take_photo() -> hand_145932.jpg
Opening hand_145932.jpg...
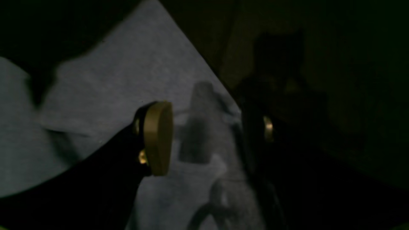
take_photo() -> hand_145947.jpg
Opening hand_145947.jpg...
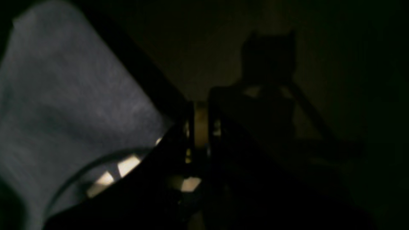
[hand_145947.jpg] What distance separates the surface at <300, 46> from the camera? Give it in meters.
0.130 meters.

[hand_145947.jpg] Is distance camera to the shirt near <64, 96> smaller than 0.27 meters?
Yes.

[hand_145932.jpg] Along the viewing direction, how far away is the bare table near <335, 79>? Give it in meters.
0.148 meters.

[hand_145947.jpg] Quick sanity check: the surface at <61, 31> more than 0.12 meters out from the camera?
Yes.

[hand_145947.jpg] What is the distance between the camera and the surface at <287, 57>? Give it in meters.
0.131 meters.

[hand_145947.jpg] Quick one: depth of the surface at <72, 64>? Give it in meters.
0.151 meters.

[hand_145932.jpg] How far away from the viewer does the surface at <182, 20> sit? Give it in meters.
0.173 meters.

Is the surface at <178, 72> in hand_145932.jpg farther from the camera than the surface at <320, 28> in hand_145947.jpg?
Yes.

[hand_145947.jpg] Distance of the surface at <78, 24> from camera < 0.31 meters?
Yes.

